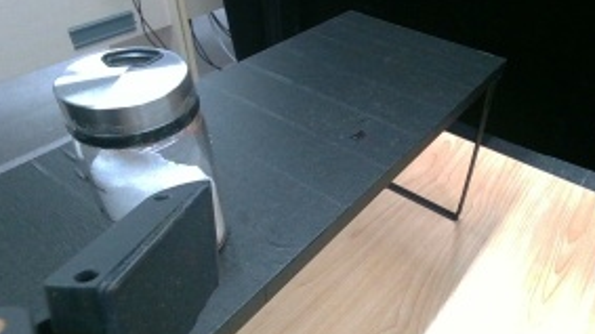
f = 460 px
> Exceeds 0.032 m in width: the brushed silver lid at pixel [125, 91]? Reply YES or NO.
YES
